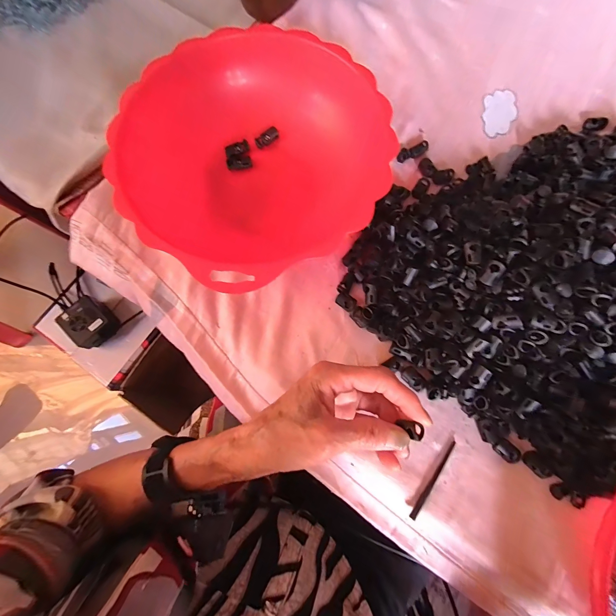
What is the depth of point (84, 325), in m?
0.583
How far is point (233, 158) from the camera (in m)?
0.263
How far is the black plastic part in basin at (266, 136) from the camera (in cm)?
34.3
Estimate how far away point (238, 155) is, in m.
0.334
